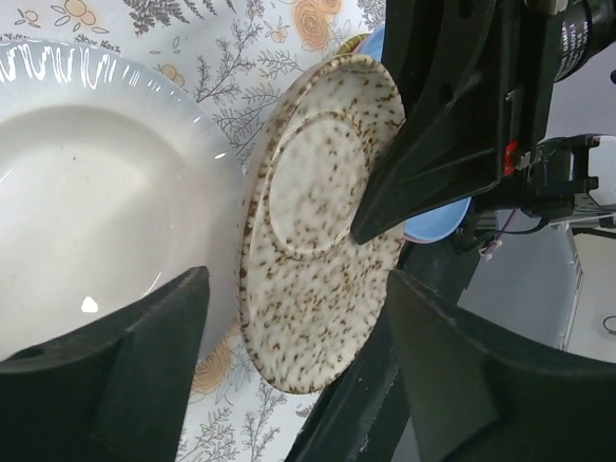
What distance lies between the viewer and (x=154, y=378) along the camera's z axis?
0.094m

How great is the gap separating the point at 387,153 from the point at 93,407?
170 mm

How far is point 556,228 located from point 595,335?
216.0 cm

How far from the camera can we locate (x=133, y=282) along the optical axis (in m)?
0.240

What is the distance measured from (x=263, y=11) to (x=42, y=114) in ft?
0.640

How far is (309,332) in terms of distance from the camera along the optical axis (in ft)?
0.692

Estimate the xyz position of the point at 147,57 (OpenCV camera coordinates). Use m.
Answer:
(-0.100, -0.108, 0.254)

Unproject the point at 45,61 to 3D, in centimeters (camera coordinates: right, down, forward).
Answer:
(-12.1, -7.8, 18.6)

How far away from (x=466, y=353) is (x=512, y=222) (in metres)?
0.658

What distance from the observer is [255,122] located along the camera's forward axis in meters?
0.311

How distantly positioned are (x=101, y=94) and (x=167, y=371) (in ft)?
0.533

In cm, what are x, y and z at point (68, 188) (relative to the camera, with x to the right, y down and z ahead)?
(-12.9, -2.3, 21.8)

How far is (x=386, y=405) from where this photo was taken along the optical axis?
41.9 centimetres

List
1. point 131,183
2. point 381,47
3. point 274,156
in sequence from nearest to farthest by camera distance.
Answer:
point 274,156, point 131,183, point 381,47

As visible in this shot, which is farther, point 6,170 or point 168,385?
point 6,170

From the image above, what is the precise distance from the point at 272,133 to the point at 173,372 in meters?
0.079

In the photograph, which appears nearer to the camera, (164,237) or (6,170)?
(6,170)

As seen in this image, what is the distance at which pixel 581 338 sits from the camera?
253.1cm

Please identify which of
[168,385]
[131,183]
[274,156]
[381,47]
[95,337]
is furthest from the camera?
[381,47]

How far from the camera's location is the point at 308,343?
213 mm

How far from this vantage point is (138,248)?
245mm

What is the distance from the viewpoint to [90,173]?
0.227 metres

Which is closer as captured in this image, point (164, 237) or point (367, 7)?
point (164, 237)
